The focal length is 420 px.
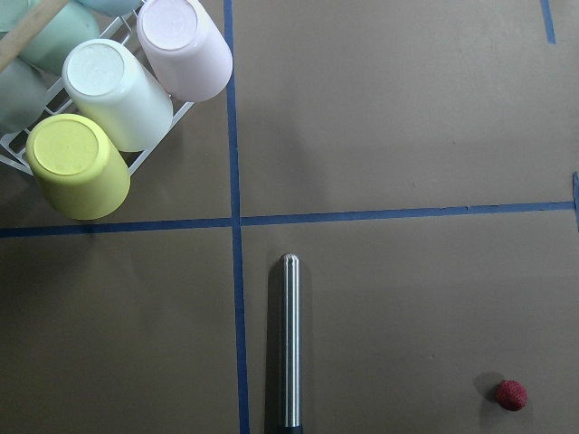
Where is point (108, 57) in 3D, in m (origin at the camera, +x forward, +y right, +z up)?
(0.322, -0.139, 0.125)

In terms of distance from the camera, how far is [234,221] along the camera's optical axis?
46.7 centimetres

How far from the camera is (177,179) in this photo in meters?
0.471

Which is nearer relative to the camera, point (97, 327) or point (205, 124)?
point (97, 327)

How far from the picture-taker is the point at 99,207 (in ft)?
1.189

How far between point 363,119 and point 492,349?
0.295 meters

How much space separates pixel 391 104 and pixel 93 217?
0.347m

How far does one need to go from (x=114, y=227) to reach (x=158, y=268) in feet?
0.221

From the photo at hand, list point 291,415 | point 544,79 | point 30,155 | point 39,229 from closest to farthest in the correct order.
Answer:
point 30,155, point 291,415, point 39,229, point 544,79

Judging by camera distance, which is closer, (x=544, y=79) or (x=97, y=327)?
(x=97, y=327)

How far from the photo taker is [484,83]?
509mm

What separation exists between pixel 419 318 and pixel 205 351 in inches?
9.19

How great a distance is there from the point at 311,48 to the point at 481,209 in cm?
27.5

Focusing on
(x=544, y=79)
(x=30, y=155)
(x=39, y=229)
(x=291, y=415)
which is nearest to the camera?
(x=30, y=155)

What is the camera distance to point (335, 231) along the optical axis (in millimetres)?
472

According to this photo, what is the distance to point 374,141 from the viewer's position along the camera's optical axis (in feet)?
1.609

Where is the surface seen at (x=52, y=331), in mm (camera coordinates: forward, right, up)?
(439, -248, -117)

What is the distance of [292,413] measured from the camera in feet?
1.379

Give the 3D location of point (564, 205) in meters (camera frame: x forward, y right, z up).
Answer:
(0.490, 0.320, 0.016)

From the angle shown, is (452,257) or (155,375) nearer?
(155,375)

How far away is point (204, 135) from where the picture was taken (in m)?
0.481

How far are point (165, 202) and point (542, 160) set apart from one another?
1.450 feet

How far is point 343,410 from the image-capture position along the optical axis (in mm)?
443
